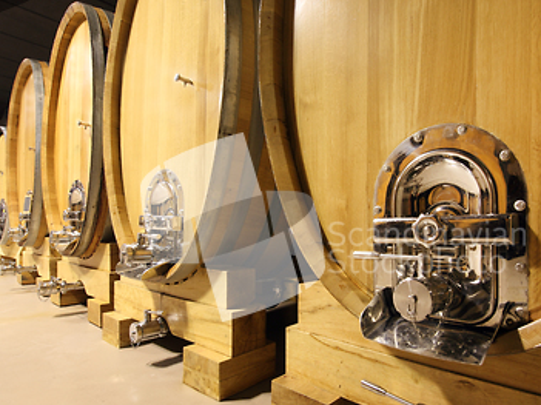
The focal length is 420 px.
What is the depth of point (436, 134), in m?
1.247
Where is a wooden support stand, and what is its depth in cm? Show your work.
Location: (208, 334)
Opposite edges: (114, 301), (273, 371)
Size in pixels = √((273 − 114)² + (371 − 301)²) = 174 px
Physical size ≈ 85.9 cm
Depth = focal length × physical size ÷ size in pixels = 420 × 85.9 ÷ 174 = 207.3 cm
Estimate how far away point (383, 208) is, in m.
1.331
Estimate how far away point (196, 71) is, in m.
2.101
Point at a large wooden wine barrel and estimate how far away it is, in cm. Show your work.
Location: (76, 133)
Opposite edges: (73, 253), (79, 3)
Size in pixels = √((79 − 73)² + (253 − 3)²) = 250 px
Physical size ≈ 209.6 cm
Depth = focal length × physical size ÷ size in pixels = 420 × 209.6 ÷ 250 = 352.1 cm
